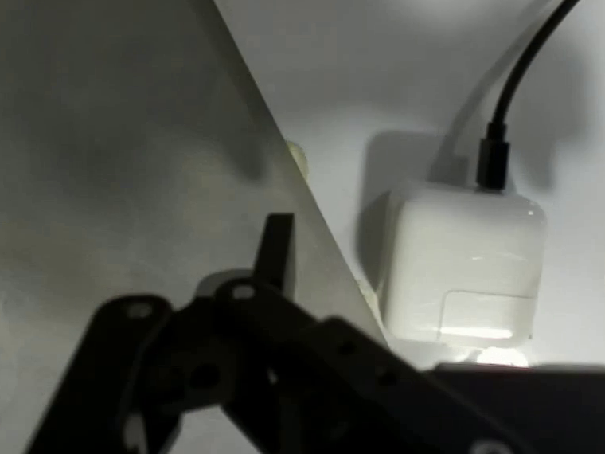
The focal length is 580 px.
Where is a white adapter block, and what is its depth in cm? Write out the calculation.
Pixel: (464, 233)
Opposite edges: (382, 256), (539, 278)
Size in pixels = √((539 - 382)² + (278 - 256)²) = 159 px
True size ≈ 4.4 cm
Distance from the camera = focal length × true size / size in pixels = 580 × 4.4 / 159 = 16.1 cm
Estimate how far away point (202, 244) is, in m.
0.200
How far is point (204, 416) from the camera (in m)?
0.209
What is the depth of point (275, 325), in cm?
10.4
